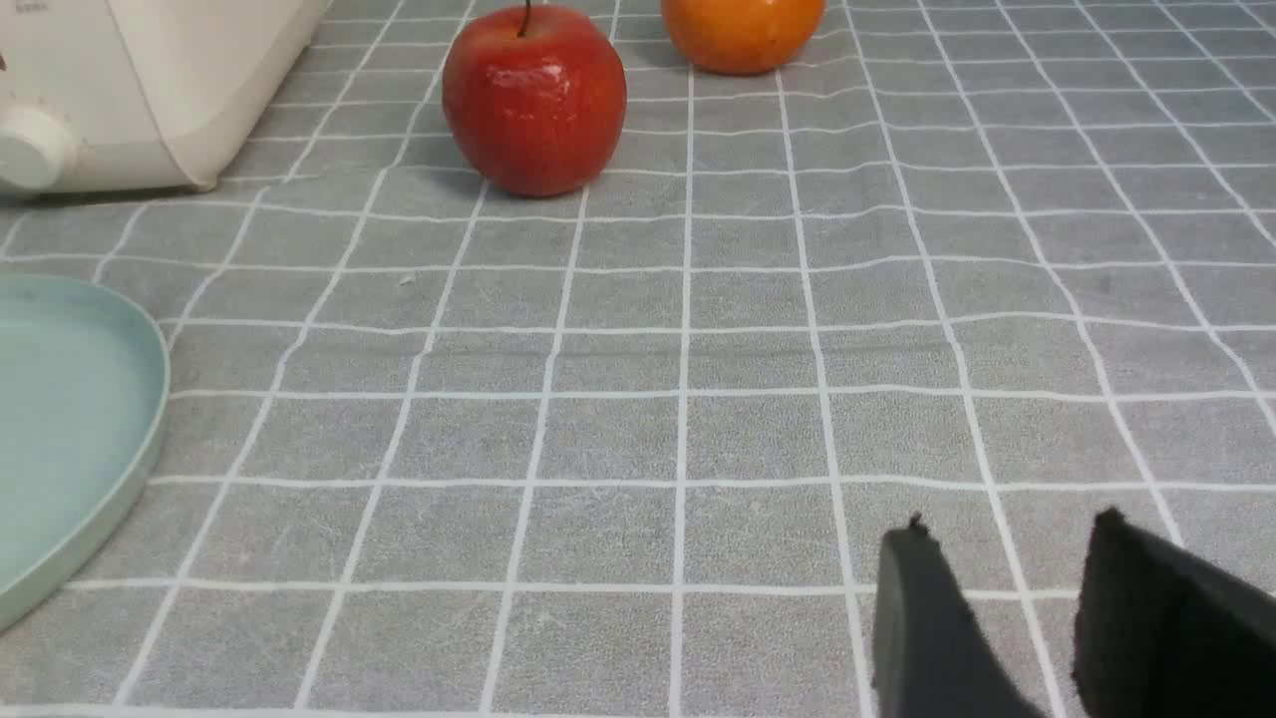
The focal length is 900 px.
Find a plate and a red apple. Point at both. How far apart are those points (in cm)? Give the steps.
Plate: pixel (82, 340), depth ~ 34.3 cm
Red apple: pixel (533, 71), depth ~ 37.6 cm
Gap across the image ~ 20.0 cm
Depth gap = 37.6 - 34.3 = 3.3 cm
Total distance = sqrt(gap across the image**2 + depth gap**2) = sqrt(20.0**2 + 3.3**2) = 20.3 cm
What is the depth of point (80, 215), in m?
0.41
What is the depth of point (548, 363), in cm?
33.4
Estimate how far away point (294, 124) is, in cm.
48.6
